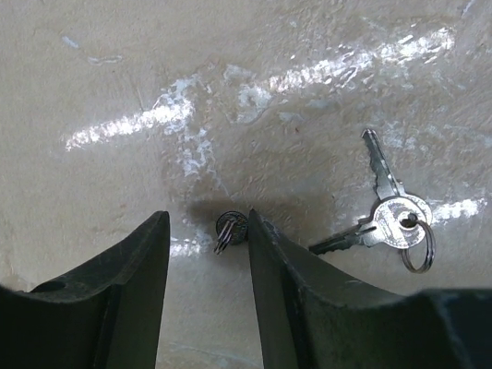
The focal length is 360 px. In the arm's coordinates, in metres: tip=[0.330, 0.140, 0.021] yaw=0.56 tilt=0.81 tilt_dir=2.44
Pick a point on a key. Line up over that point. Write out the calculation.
Key: pixel (383, 228)
Going straight down, the gripper lands at: (215, 214)
Error right in the picture ≈ 0.068 m
Error up in the picture ≈ 0.000 m
Picture right, in the arm's axes = (cos(yaw), sin(yaw)) = (cos(0.56), sin(0.56)) = (0.847, 0.531)
Picture up, in the arm's axes = (-sin(yaw), cos(yaw)) = (-0.531, 0.847)
Move = error right × picture right + error up × picture up = 0.068 × (0.847, 0.531) + 0.000 × (-0.531, 0.847) = (0.058, 0.036) m
Goal = tip + move = (0.330, 0.140) + (0.058, 0.036) = (0.388, 0.176) m
Length of the move = √(0.058² + 0.036²) = 0.068 m
Already lined up (within 0.02 m)? 0.068 ≥ 0.02, so no
